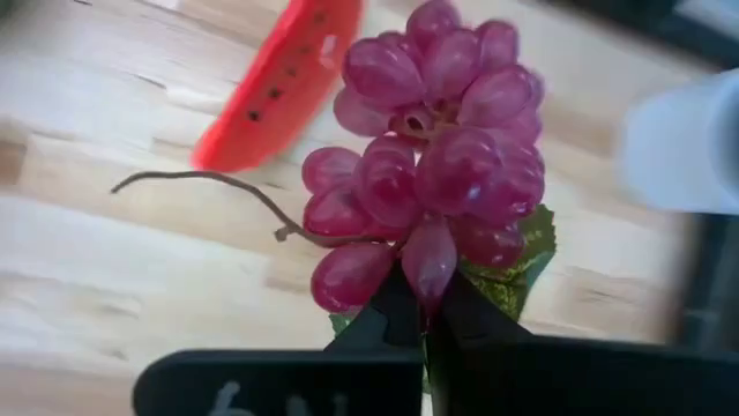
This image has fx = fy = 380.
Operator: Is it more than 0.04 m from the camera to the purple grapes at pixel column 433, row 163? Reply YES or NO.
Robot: YES
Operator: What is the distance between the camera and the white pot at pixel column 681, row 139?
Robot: approx. 0.235 m
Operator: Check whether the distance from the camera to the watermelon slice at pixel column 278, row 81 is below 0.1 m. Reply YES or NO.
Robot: NO
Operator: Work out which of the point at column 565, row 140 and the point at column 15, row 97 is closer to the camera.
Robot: the point at column 15, row 97
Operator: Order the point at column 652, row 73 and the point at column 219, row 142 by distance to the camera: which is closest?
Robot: the point at column 219, row 142
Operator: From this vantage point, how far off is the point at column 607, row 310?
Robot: approx. 0.301 m
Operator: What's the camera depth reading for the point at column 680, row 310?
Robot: approx. 0.307 m
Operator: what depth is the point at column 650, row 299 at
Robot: approx. 0.309 m
